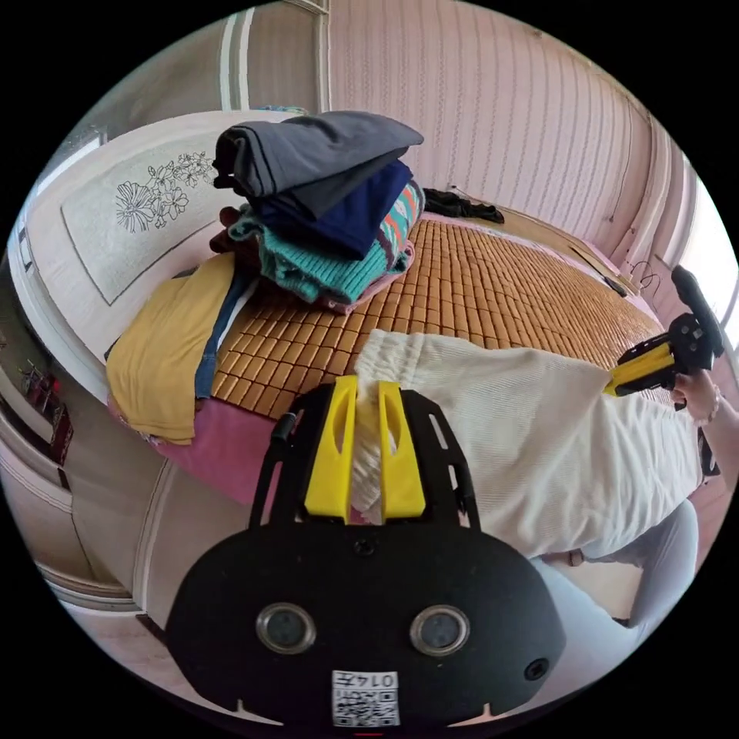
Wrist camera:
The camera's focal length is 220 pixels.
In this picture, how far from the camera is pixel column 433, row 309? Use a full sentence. The range from the camera to pixel column 433, row 309 is 35.0 centimetres.
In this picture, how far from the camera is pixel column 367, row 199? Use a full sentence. The range from the camera to pixel column 367, row 199 is 24.1 centimetres.
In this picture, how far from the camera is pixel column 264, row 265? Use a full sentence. The range from the camera to pixel column 264, row 265 is 25.8 centimetres.
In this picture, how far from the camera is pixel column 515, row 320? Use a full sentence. The range from the camera to pixel column 515, row 320 is 34.7 centimetres.
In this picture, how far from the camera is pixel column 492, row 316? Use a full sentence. The range from the camera to pixel column 492, row 316 is 35.1 centimetres.
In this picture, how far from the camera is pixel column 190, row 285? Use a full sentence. The range from the camera to pixel column 190, row 285 is 25.5 centimetres.
